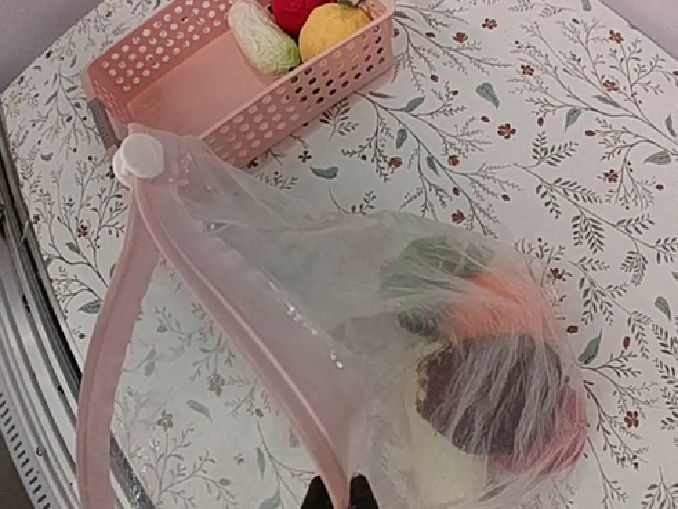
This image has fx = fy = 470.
Camera distance of the spot at pixel x=367, y=36? Tell me briefly.
39.1 centimeters from the camera.

Let me know whether the spot at pixel x=653, y=372 is farther from the camera than 14 centimeters.
Yes

checking depth order, the spot at pixel x=3, y=132 or the spot at pixel x=29, y=450 nearer the camera? Tell me briefly.
That would be the spot at pixel x=29, y=450.

Work out how far the spot at pixel x=367, y=36 is from the spot at pixel x=275, y=93. Tell me briefly.
~9.9 centimeters

